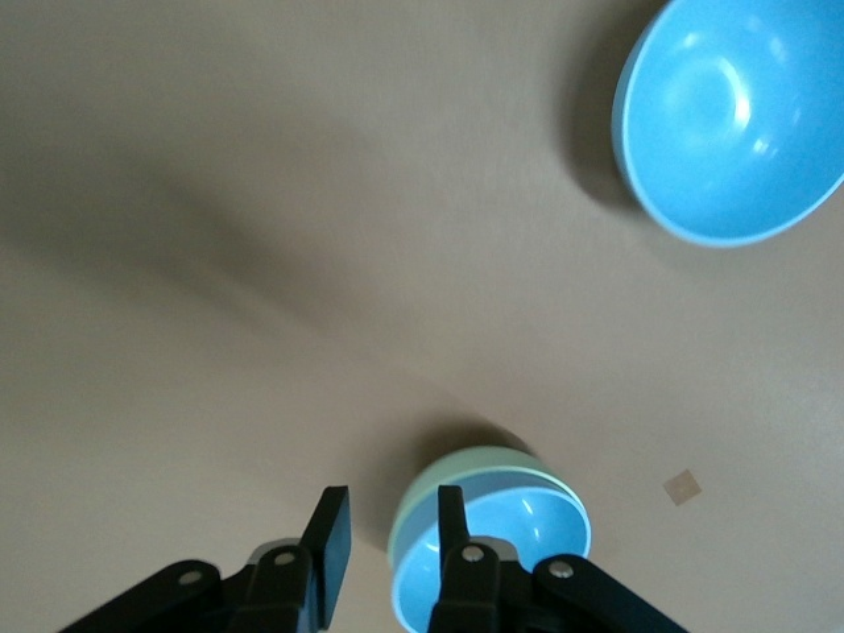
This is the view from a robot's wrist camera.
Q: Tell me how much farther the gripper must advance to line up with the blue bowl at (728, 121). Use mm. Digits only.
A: 135
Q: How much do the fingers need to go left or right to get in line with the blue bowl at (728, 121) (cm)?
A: 18.0 right
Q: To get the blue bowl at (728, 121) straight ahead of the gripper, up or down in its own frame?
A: up
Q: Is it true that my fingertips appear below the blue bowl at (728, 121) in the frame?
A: yes
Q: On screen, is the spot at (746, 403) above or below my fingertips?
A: above
